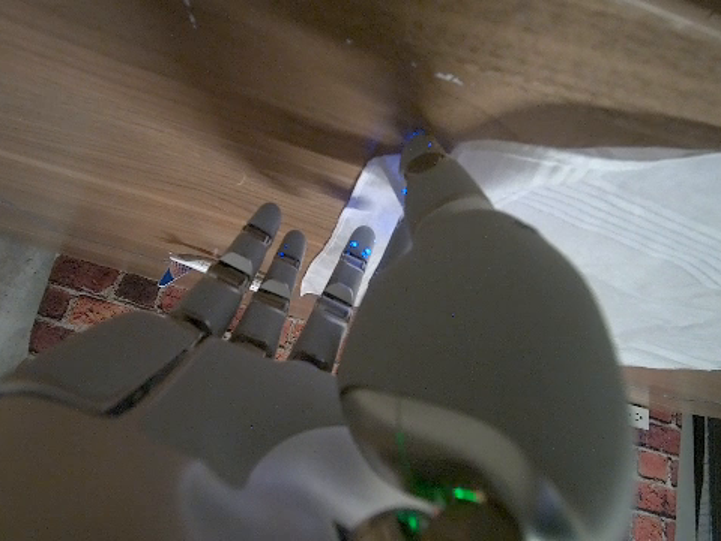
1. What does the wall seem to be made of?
Red brick
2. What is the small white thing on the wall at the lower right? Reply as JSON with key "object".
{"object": "electrical outlet"}
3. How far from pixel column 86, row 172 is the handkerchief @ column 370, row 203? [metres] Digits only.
0.218
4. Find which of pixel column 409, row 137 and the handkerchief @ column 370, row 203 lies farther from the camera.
handkerchief @ column 370, row 203
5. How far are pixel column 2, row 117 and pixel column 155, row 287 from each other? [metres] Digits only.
0.575
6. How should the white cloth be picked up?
Pinch a loose edge or fold gently between the fingertips and lift slowly.
